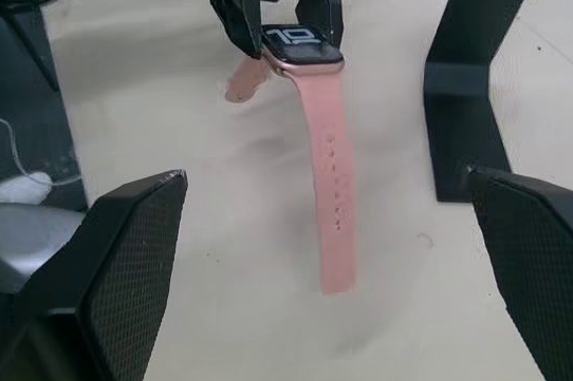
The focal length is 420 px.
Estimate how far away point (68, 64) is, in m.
0.357
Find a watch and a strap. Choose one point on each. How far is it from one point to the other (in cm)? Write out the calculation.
Watch: at (297, 53), depth ≈ 18.7 cm
Strap: at (320, 92), depth ≈ 18.5 cm
Gap in the image plane ≈ 2.0 cm
Depth gap = 18.7 - 18.5 = 0.2 cm
Total distance = sqrt(gap in the image plane^2 + depth gap^2) = sqrt(2.0^2 + 0.2^2) = 2.0 cm
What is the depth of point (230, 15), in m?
0.196
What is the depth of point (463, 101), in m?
0.316
